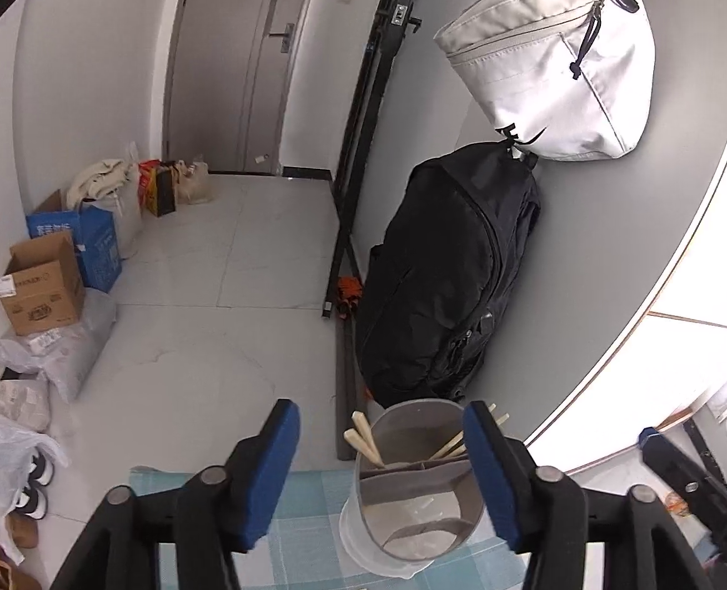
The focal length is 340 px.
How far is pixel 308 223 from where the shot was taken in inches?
70.18

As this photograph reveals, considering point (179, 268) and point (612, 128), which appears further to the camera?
point (179, 268)

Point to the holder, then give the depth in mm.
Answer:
(414, 479), 246 mm

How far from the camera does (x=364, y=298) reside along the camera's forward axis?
0.677 metres

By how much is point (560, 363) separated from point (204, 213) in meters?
1.784

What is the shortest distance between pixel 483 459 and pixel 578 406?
43.1cm

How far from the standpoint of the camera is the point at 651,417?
0.667m

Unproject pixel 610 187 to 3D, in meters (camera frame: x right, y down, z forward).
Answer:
(0.286, -0.134, 0.311)

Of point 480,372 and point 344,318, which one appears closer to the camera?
point 480,372

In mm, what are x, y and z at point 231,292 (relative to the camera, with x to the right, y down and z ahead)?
(-496, -17, 1226)

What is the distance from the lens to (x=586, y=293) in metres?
0.353

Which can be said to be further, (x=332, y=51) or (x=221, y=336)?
(x=332, y=51)

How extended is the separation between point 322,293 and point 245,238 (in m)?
0.540

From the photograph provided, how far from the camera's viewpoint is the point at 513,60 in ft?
0.777

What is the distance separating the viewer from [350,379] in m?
0.991

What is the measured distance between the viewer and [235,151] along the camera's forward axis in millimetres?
2163

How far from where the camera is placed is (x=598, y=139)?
273mm

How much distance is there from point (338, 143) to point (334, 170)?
0.198 meters
